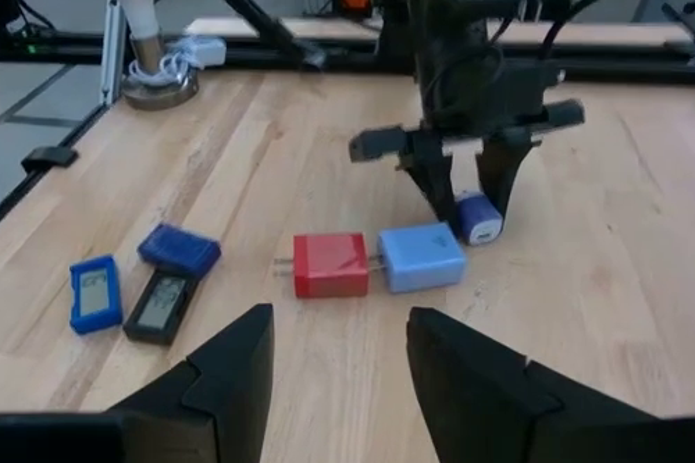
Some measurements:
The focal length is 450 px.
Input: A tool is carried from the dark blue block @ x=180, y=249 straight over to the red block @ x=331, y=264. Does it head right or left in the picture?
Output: right
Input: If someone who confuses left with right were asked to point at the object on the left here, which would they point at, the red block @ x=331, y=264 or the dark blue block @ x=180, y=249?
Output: the red block
